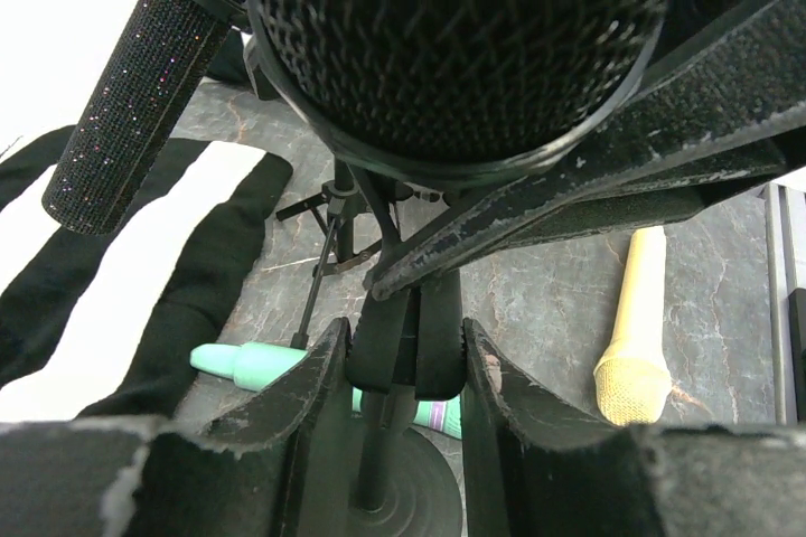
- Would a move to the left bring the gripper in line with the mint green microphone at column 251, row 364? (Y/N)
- Y.
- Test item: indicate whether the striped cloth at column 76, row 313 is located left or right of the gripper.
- Left.
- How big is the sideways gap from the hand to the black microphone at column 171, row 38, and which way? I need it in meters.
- 0.112 meters left.
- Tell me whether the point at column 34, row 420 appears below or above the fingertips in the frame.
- Below.
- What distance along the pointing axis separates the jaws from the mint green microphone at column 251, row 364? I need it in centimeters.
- 7.2 centimeters.
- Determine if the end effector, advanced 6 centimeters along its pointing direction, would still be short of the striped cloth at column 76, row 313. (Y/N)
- Y.
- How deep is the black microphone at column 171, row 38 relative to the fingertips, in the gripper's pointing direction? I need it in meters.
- 0.149 meters.
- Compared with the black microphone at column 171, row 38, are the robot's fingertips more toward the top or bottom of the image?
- Bottom.
